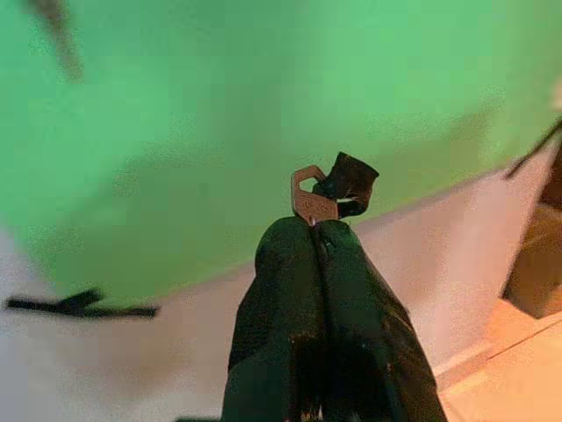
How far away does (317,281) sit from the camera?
0.229 feet

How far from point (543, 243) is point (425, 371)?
925 mm

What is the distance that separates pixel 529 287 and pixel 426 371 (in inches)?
38.28

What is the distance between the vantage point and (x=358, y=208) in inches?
4.55

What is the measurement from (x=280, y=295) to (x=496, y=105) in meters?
0.424

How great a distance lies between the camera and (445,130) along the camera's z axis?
384 mm

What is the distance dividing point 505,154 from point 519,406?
2.020 ft

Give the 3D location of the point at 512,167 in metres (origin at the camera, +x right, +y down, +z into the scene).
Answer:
(0.299, -0.056, 0.466)

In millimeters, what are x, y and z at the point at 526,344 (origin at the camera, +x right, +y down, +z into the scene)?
(555, 307, 814)

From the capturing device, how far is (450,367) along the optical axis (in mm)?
798

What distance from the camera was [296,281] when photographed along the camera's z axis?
2.66 inches

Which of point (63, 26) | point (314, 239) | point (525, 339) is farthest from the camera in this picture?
point (525, 339)

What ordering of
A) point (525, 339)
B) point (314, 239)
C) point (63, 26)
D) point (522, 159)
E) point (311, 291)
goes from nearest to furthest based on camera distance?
1. point (311, 291)
2. point (314, 239)
3. point (63, 26)
4. point (522, 159)
5. point (525, 339)

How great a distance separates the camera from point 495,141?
423mm

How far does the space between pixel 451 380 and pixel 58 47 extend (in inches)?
35.70

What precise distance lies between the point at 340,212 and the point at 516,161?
0.455 meters

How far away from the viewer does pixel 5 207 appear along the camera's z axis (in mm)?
267

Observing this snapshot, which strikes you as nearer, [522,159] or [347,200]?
[347,200]

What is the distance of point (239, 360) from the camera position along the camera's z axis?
6.0 centimetres

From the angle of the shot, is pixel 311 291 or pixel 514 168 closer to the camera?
pixel 311 291

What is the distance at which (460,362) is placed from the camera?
2.624 feet

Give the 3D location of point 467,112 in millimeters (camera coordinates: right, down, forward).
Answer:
(198, -104, 383)

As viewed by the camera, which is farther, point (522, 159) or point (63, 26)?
point (522, 159)
